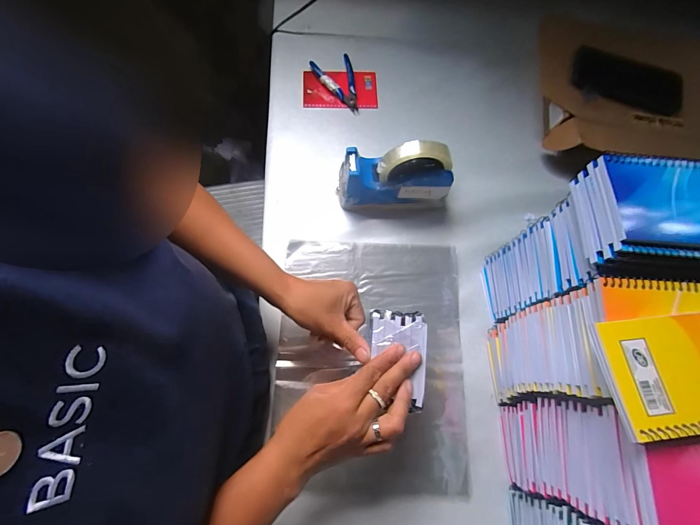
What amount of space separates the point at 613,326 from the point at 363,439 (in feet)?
0.715

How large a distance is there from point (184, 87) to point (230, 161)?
279mm

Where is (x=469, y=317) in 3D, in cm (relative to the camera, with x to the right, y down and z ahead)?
(17.3, 8.0, 47.2)

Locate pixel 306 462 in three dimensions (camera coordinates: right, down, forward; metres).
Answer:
(-0.037, 0.173, 0.282)

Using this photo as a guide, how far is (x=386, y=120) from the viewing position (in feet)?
1.838

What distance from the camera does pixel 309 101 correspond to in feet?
1.862

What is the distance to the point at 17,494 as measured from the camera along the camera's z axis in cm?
14.2

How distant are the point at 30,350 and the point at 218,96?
3.633 feet

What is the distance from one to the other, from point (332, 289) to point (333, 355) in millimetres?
140

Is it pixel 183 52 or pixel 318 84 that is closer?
pixel 318 84

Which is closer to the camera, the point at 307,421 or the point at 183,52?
the point at 307,421

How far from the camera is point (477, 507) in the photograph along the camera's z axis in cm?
40.1

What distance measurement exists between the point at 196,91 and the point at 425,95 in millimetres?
829

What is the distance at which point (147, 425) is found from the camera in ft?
0.647

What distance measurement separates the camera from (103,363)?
17.3 centimetres

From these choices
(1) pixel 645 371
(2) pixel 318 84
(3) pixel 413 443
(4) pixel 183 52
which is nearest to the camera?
(1) pixel 645 371

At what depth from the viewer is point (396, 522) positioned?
15.50 inches

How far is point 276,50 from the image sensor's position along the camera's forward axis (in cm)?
60.1

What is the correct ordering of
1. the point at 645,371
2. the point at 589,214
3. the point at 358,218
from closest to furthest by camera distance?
the point at 645,371
the point at 589,214
the point at 358,218

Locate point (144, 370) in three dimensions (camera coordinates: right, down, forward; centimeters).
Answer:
(-12.3, 6.4, 19.5)

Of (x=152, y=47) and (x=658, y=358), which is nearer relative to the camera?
(x=658, y=358)

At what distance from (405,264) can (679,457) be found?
32.5cm

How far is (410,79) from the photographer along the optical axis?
0.580 metres
